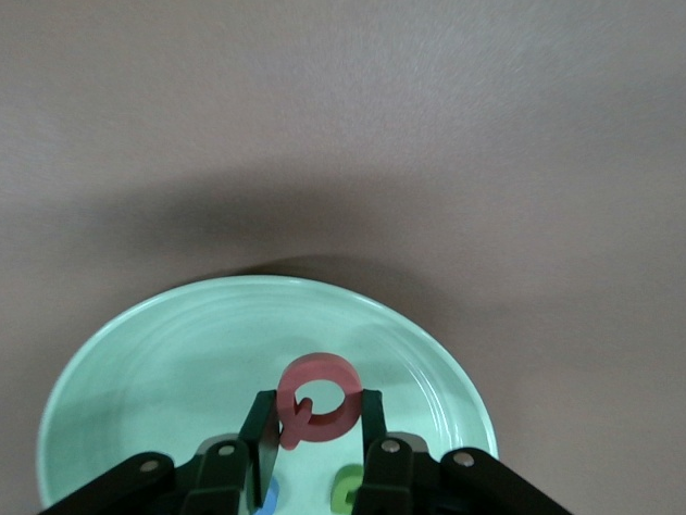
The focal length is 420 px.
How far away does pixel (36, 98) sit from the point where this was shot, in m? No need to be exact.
0.17
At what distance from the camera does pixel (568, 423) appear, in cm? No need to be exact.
20
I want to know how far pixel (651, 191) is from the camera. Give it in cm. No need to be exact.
17
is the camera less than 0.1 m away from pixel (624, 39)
No
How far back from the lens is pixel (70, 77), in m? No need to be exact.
0.16
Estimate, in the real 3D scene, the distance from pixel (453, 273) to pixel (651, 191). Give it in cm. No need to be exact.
9
